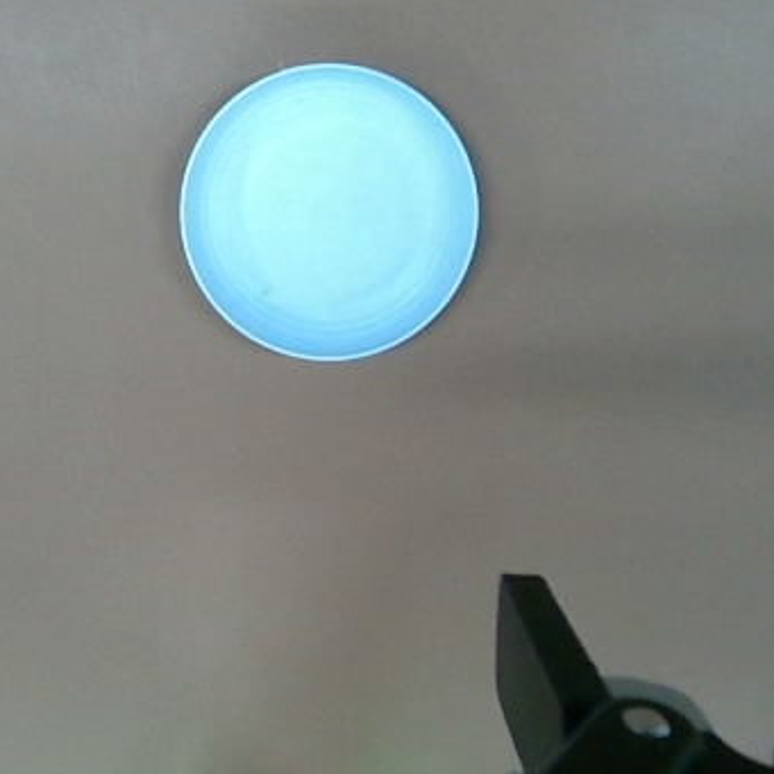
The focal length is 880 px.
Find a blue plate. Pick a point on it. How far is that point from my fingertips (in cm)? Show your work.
Where the fingertips would meet: pixel (237, 626), depth ~ 16.4 cm
Blue plate: pixel (327, 198), depth ~ 60.8 cm
Ahead = object depth - fingertip depth = 60.8 - 16.4 = 44.4 cm
Right of the fingertips ~ 3.4 cm
Down from the fingertips ~ -12.8 cm
Straight-line distance = sqrt(ahead**2 + right**2 + down**2) = sqrt(44.4**2 + 3.4**2 + (-12.8)**2) = 46.3 cm
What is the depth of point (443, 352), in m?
0.63
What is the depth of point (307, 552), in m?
0.67
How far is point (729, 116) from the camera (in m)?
0.58
